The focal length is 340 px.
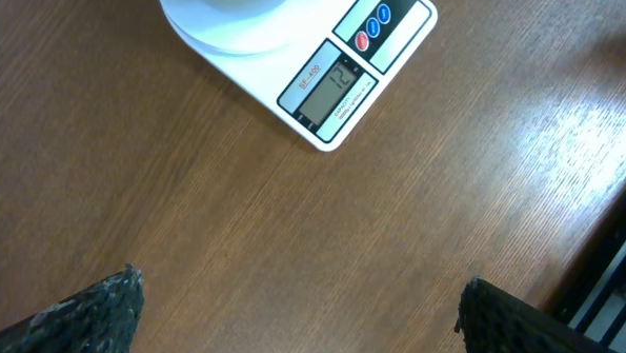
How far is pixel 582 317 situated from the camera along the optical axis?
27.8 cm

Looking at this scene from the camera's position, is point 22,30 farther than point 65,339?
Yes

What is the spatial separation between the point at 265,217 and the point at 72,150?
0.185 m

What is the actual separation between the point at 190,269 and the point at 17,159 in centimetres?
18.8

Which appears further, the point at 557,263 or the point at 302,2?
the point at 557,263

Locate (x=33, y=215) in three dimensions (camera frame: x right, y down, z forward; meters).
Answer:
(-0.251, 0.035, 0.298)

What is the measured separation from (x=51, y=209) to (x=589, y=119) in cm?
47.7

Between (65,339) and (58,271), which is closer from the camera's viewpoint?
(65,339)

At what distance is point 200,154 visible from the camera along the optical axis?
0.975 ft

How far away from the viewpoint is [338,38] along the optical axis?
277 mm

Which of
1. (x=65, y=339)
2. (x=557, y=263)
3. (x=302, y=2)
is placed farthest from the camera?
(x=557, y=263)

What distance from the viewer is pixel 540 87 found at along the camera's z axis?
295 mm

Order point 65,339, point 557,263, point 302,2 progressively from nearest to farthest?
point 65,339
point 302,2
point 557,263

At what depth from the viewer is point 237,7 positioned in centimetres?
24.0

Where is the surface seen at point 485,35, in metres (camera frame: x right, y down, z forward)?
(0.150, -0.123, 0.297)

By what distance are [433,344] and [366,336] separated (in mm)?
57

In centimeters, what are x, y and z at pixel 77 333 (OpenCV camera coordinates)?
(-4.8, 3.2, 6.8)

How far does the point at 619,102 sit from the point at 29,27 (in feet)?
1.730

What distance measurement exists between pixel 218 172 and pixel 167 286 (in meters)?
0.108

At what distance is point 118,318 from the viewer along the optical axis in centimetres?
8.2

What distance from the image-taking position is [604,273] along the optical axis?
277mm

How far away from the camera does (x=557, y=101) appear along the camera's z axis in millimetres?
294

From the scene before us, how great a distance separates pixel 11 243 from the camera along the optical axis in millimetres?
297
